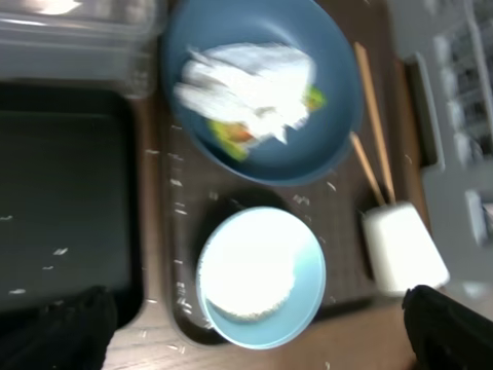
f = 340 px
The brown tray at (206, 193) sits 23.5 centimetres from the gripper's fingertips.
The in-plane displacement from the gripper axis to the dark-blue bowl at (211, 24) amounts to 4.6 centimetres to the left and 7.1 centimetres up.
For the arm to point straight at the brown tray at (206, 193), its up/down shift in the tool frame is 7.7 centimetres down.
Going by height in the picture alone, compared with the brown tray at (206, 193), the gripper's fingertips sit lower.
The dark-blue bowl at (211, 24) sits 29.7 centimetres from the gripper's fingertips.
